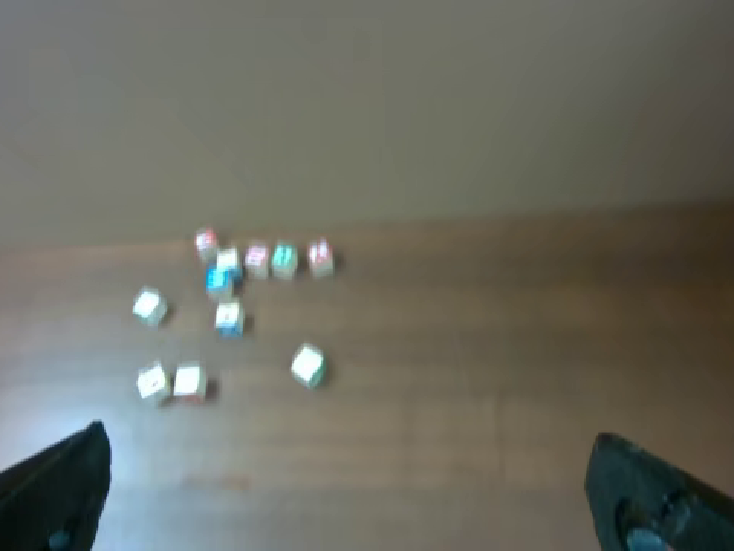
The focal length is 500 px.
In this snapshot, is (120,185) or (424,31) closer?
(424,31)

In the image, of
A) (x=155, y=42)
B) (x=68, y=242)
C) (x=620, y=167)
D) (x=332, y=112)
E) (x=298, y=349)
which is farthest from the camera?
(x=68, y=242)

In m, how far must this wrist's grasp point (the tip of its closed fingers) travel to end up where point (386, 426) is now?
0.524

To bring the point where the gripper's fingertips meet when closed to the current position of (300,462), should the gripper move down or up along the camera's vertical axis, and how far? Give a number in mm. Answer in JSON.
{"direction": "down", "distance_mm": 185}

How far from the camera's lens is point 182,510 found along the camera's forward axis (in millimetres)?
552

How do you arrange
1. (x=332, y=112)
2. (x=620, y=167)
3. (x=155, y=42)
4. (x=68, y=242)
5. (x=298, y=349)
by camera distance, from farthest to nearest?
1. (x=68, y=242)
2. (x=620, y=167)
3. (x=298, y=349)
4. (x=332, y=112)
5. (x=155, y=42)

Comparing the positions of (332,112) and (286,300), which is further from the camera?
(286,300)

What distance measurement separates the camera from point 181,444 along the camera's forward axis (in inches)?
23.52

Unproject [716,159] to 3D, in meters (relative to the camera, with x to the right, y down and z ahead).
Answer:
(0.489, -0.162, 0.706)

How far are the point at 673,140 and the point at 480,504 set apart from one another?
1.748 feet

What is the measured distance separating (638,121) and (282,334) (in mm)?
545

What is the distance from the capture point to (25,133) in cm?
62.7

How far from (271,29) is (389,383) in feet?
1.423

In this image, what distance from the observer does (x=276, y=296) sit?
718 millimetres

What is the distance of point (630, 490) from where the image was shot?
8.2 centimetres

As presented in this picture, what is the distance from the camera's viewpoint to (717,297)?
67.5 centimetres

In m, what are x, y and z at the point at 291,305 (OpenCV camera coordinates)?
(-0.109, 0.043, 0.707)

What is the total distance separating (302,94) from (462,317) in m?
0.355

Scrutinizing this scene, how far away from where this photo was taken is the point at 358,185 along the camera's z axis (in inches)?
28.41

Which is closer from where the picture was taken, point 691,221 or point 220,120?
point 220,120

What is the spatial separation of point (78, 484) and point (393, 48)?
0.558 metres

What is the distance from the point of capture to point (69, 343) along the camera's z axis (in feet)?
2.267

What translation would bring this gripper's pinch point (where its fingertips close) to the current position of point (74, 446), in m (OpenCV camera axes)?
(-0.046, -0.005, -0.013)

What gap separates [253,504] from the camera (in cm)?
55.3

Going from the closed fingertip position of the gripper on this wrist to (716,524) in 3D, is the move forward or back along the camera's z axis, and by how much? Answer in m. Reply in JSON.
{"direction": "back", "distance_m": 0.030}

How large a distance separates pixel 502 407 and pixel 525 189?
0.325m

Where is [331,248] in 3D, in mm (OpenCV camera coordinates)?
(-56, -41, 764)
